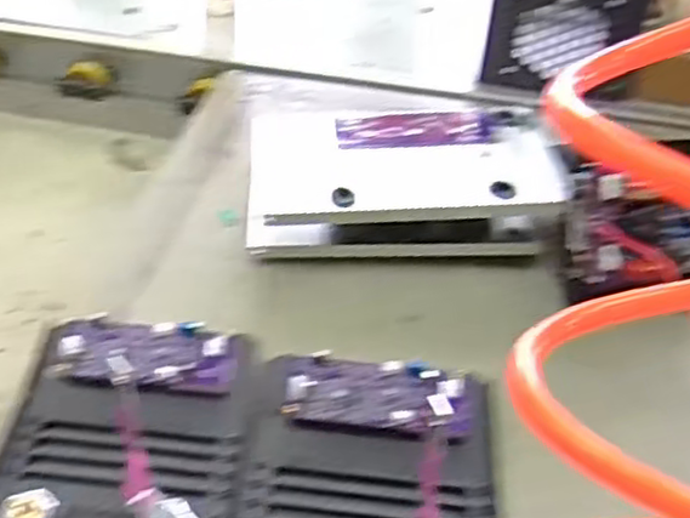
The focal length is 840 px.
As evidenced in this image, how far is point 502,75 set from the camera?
36.80 inches

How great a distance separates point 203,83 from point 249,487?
556 mm

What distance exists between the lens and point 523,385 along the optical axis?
0.225 meters

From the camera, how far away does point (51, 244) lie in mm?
773

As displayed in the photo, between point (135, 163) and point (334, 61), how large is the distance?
547 mm

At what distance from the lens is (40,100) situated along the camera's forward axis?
3.217 feet

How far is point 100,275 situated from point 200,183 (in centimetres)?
13.0

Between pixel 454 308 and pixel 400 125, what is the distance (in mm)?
180

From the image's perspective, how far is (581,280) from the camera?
676 millimetres

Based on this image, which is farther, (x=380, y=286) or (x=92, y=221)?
(x=92, y=221)

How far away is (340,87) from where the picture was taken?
94.6cm

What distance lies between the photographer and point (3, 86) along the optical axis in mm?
990

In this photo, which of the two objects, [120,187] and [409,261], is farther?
[120,187]

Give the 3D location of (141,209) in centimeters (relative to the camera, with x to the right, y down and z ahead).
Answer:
(-19.1, -4.7, 77.4)

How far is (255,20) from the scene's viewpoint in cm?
140.7

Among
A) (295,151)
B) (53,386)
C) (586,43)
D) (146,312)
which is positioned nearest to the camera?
(53,386)

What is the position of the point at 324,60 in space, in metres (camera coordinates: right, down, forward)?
(-0.036, -0.322, 1.381)

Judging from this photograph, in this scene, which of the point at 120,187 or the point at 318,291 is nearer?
the point at 318,291

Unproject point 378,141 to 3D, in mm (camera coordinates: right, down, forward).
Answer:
(27, -100, 729)

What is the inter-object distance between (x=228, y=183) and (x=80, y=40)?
39.2 centimetres

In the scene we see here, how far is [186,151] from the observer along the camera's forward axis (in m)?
0.830

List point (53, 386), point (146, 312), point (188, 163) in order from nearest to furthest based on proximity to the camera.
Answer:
point (53, 386)
point (146, 312)
point (188, 163)

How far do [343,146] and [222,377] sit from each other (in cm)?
25.4
